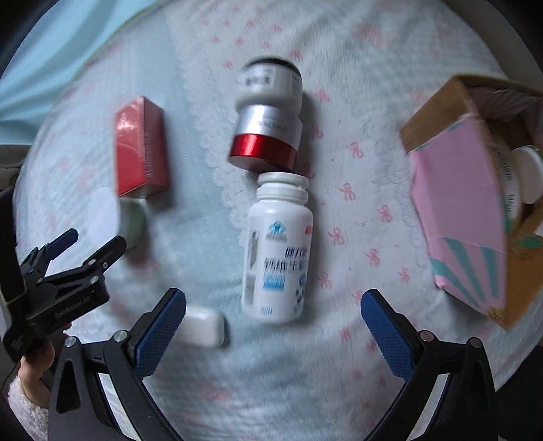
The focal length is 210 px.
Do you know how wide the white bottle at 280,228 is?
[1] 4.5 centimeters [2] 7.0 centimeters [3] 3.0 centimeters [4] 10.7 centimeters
[1]

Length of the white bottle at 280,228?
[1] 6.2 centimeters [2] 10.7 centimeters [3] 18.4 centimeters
[2]

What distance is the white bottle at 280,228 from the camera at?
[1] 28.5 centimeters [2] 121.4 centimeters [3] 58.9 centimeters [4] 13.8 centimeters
[4]

